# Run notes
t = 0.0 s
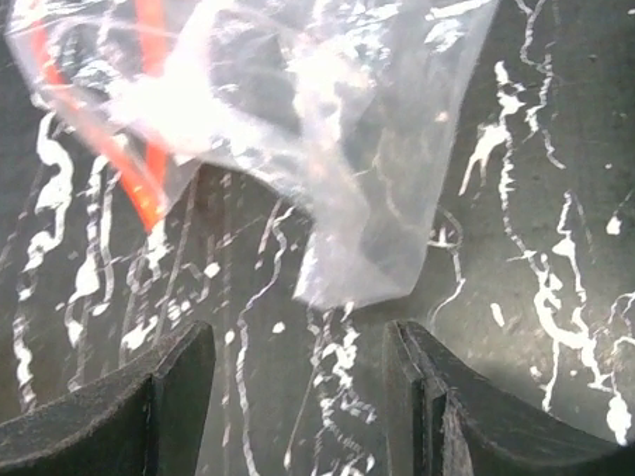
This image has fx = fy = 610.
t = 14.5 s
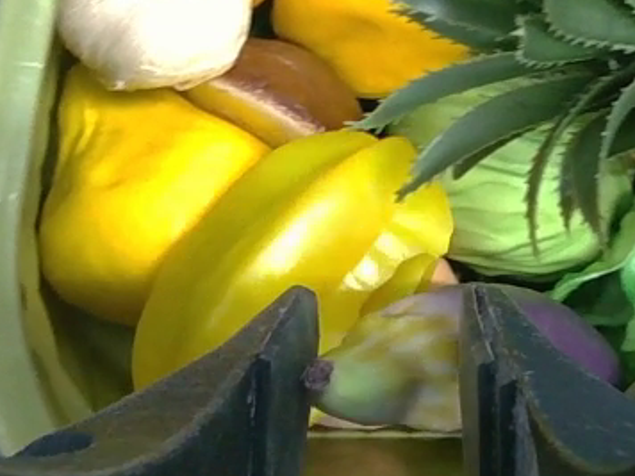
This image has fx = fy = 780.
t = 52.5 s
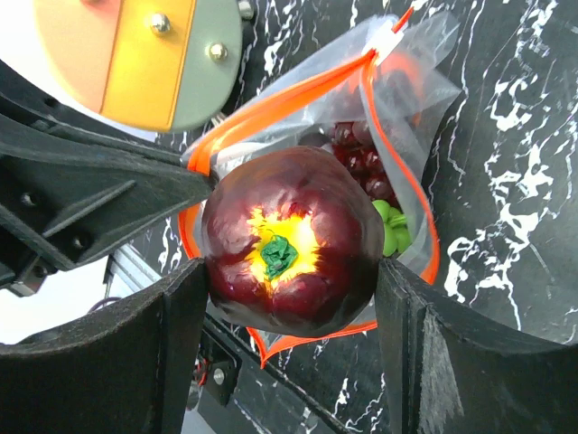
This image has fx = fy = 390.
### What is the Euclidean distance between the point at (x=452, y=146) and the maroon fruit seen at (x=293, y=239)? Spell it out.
Twenty-seven centimetres.

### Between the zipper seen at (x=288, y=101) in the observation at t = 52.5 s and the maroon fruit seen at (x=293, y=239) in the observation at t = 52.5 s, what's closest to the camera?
The maroon fruit.

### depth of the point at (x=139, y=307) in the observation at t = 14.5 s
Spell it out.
Twenty-two centimetres.

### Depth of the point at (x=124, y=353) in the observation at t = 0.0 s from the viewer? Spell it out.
Thirty-two centimetres.

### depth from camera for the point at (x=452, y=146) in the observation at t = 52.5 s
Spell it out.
Thirty-three centimetres.

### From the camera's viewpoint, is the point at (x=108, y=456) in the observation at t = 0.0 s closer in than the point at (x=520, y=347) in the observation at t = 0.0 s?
Yes.

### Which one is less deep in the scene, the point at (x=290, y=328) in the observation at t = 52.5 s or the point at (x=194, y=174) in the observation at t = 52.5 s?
The point at (x=290, y=328) in the observation at t = 52.5 s.

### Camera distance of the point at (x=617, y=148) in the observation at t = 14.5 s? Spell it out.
Eighteen centimetres.

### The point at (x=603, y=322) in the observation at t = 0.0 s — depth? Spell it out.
Twenty-four centimetres.

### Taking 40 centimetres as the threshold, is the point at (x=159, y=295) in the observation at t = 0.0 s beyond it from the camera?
No.

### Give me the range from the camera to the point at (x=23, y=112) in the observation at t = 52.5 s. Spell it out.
Eighteen centimetres.

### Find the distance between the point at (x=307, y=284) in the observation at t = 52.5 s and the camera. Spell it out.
Eleven centimetres.

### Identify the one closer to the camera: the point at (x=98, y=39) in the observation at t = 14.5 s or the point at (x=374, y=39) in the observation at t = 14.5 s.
The point at (x=98, y=39) in the observation at t = 14.5 s.

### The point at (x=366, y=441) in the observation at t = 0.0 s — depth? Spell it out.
Twenty-seven centimetres.

